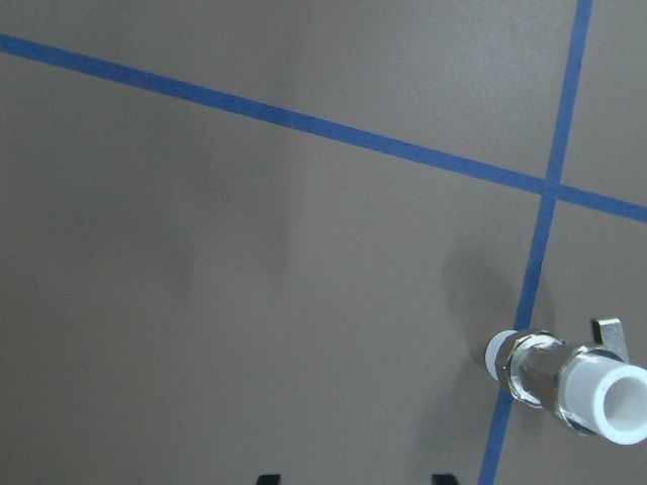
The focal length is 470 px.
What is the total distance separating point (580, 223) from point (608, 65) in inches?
4.15

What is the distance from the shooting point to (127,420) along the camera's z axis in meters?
0.271

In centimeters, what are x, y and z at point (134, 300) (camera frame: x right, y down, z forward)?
(-10.9, 3.3, 27.2)

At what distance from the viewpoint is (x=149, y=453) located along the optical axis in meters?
0.272

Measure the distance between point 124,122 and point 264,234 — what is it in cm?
10.3

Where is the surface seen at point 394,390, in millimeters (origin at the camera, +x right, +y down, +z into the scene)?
(43, 89, 286)

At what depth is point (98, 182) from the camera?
10.62 inches

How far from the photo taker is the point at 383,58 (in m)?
0.288

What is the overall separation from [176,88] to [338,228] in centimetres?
12.6

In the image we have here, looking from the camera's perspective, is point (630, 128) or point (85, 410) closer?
point (85, 410)

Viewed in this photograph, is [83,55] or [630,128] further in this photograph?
[630,128]

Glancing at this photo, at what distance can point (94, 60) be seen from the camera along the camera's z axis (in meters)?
0.270

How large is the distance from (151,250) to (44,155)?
0.263 feet

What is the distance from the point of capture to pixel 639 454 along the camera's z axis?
11.94 inches

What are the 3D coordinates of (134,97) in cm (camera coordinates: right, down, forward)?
(-10.9, -8.5, 27.2)

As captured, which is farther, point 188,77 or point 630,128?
point 630,128

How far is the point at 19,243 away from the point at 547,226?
12.45 inches

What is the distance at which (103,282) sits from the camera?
0.270 meters

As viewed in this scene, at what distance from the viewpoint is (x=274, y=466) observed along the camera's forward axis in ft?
0.914

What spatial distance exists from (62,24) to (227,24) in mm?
94

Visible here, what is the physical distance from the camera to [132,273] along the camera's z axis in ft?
0.891
